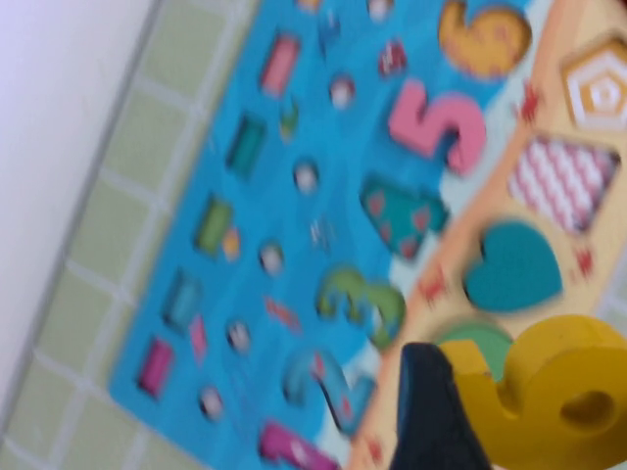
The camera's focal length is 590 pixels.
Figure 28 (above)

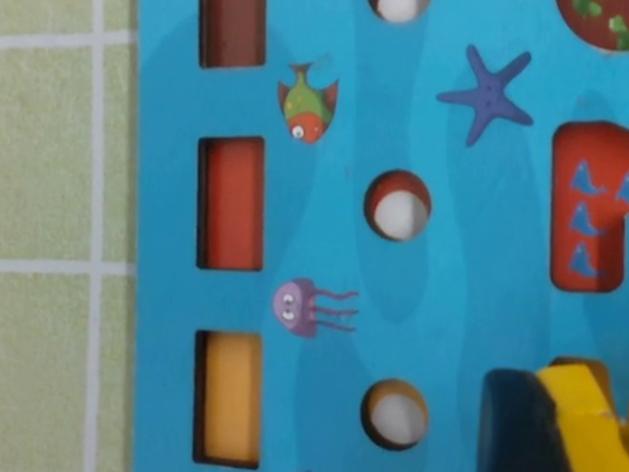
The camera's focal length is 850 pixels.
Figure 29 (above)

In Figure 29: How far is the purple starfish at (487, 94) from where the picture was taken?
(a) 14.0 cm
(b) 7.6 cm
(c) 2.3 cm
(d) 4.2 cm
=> a
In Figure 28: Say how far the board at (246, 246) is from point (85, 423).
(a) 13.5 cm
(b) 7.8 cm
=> a
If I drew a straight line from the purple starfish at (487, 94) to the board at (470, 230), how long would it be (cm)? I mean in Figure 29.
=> 2.3 cm
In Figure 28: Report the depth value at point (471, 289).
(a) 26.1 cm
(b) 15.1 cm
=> a
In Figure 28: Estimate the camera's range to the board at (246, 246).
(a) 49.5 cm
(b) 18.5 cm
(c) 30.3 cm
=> c
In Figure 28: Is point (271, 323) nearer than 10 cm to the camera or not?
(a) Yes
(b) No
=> b
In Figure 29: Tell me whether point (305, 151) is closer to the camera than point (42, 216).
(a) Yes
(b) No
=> a
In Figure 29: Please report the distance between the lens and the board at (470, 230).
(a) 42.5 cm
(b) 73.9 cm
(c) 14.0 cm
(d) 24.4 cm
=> c
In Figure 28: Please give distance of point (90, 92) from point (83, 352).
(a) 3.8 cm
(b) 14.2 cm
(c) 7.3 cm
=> b
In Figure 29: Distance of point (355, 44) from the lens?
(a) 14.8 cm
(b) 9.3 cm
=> a
